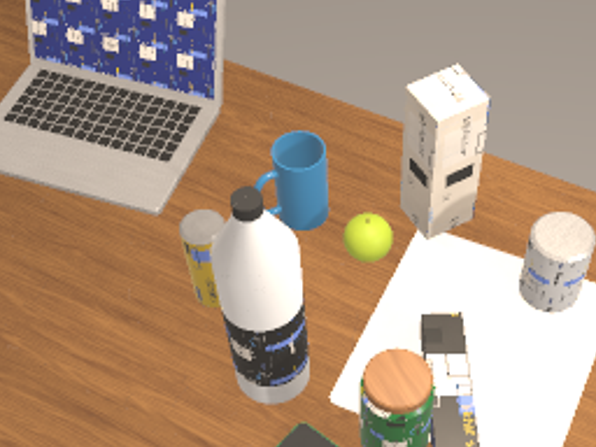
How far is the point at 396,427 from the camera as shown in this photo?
94.4 centimetres

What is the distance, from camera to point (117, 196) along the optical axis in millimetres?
1290

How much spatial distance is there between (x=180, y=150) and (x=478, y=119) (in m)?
0.441

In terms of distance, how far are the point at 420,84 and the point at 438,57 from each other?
1.712 meters

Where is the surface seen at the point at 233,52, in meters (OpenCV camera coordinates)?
(-0.184, -0.493, 2.824)

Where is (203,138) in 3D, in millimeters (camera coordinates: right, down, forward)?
(-132, -119, 1360)

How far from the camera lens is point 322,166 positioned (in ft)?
3.866

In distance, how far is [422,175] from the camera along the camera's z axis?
1158 millimetres

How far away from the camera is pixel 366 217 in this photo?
3.887ft

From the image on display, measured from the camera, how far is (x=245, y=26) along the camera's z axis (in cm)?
289.4

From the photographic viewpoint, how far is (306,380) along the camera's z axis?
1.094 m

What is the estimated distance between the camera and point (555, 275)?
1.084 meters

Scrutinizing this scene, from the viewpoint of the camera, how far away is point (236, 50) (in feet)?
9.285

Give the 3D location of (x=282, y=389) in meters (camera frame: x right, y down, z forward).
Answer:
(-0.017, 0.189, 1.067)
